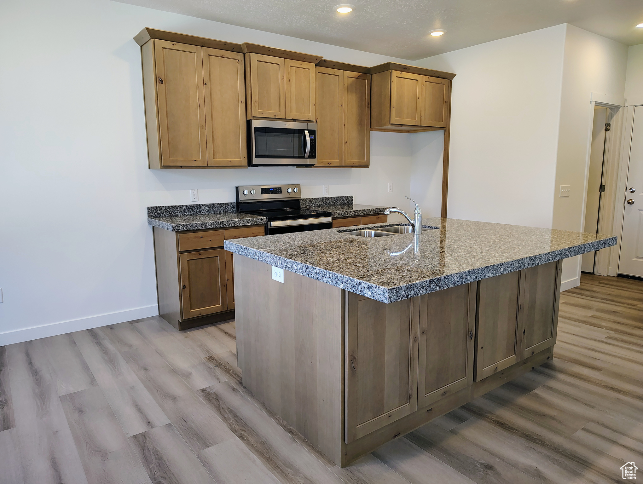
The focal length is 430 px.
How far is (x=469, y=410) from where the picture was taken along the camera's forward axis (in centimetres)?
227

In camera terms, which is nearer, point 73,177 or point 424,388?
point 424,388

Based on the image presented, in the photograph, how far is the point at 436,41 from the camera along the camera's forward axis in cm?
452

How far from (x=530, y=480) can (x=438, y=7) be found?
3.38m

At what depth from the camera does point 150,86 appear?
3408 millimetres

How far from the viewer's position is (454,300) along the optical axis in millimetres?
2047

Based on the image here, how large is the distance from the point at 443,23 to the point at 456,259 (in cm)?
299

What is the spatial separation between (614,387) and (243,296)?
2.19m

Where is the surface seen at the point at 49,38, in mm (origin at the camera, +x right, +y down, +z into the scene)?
(-1977, -1481, 3150)

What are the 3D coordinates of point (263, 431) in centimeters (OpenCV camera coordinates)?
(-28, 91, 208)

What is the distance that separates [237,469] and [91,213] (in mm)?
2482

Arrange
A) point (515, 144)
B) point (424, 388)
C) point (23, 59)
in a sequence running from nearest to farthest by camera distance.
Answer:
point (424, 388)
point (23, 59)
point (515, 144)

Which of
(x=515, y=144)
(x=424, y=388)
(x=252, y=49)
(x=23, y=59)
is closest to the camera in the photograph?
(x=424, y=388)

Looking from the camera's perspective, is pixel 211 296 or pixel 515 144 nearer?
pixel 211 296

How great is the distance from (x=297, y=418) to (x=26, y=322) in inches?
95.6

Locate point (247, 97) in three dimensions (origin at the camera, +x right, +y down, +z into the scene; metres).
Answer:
(-0.64, -1.25, 3.74)

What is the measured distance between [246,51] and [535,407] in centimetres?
333

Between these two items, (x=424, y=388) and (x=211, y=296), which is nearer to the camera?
(x=424, y=388)

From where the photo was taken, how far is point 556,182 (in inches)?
162

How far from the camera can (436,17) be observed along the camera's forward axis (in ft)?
12.4

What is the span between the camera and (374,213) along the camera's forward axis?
4473 mm

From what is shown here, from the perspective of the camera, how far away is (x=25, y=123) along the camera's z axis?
10.2 ft

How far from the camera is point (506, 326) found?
92.3 inches
